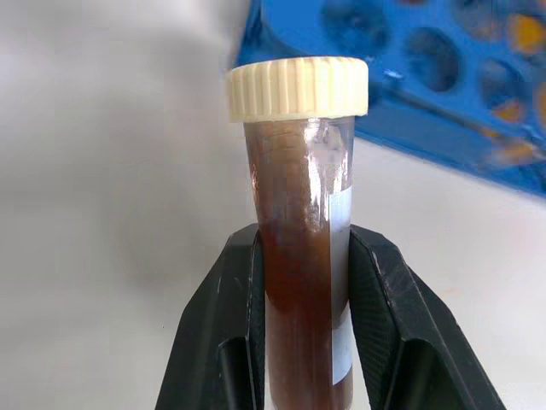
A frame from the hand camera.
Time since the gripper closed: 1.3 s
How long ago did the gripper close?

The gripper closed 1.3 s ago.

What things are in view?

In view are a capped tube, black gripper fingers, a blue rack with round holes and a pale surface.

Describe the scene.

A black two-fingered gripper holds a capped tube with reddish-brown contents above a pale surface. A blue rack with round holes sits at the upper right, partly out of view.

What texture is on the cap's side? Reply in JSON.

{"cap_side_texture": "vertical ridges"}

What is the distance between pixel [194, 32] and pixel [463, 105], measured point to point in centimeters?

Taking depth into account, pixel [194, 32] and pixel [463, 105] are 12 cm apart.

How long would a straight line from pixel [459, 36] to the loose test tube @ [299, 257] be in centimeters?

The direct distance between pixel [459, 36] and the loose test tube @ [299, 257] works out to 13 cm.

